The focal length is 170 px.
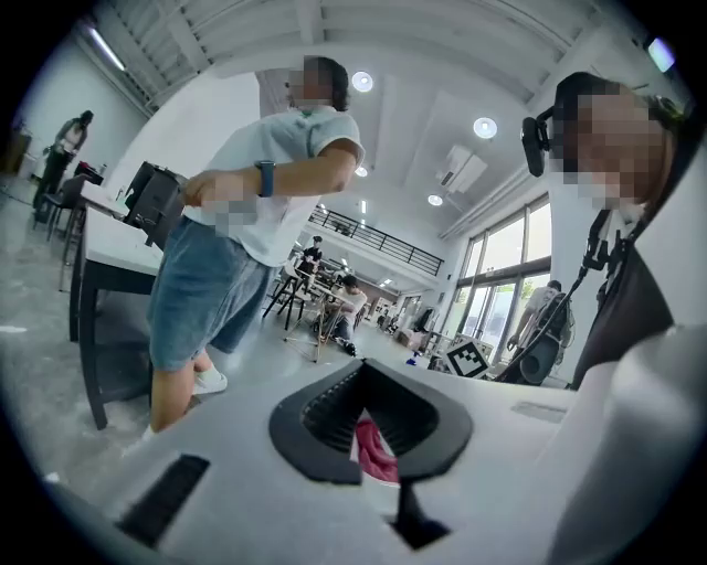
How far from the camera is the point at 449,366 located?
22.2 centimetres

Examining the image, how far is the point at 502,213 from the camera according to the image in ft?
11.536

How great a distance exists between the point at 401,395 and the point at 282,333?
75.50 inches

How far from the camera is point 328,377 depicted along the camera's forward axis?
0.079 m

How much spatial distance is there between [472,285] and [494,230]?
187.2 centimetres

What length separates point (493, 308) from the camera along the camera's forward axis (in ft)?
10.810

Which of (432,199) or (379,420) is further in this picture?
(432,199)

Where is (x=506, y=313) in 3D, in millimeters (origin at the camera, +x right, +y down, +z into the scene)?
(3138, 762, 2828)

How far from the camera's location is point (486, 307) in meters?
3.458

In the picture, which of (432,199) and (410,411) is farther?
(432,199)

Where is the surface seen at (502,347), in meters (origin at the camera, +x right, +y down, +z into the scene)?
(2.819, 1.364, 2.551)

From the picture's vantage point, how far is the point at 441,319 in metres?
4.928

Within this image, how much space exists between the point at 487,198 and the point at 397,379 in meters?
5.542

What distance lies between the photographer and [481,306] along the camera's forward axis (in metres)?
3.711

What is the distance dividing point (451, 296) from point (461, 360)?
559.1 cm

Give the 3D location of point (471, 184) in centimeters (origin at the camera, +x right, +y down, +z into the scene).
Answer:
(333.0, -280.6, 402.5)

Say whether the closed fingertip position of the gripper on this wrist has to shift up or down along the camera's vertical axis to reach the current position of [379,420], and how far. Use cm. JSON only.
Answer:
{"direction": "down", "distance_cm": 3.3}

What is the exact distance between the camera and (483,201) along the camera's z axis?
3874 millimetres

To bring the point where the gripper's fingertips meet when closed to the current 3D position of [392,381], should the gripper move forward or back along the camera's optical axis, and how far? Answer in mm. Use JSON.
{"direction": "back", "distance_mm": 31}

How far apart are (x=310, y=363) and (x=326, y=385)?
1521mm

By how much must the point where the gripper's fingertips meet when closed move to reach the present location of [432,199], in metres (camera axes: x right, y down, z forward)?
(2.437, -2.724, 4.901)

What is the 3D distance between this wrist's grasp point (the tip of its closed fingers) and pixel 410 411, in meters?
0.048

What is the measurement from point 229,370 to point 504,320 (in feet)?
14.316

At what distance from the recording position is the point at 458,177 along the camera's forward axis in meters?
3.903
